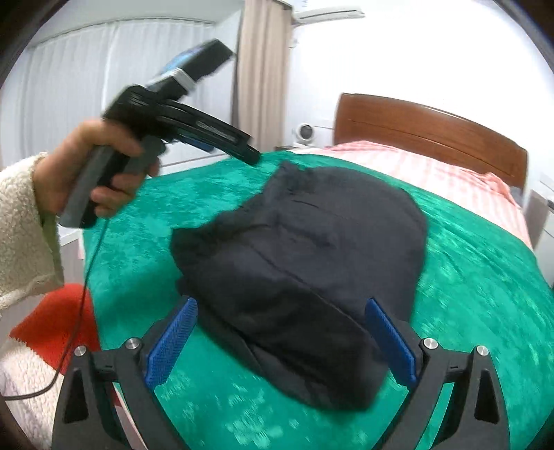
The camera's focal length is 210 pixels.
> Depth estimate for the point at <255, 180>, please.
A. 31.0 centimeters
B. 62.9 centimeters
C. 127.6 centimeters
B.
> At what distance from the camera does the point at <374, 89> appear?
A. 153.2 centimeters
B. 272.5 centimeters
A.
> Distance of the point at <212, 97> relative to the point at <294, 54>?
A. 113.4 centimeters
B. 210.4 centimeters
A.
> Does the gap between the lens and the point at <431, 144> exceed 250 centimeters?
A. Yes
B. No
B.
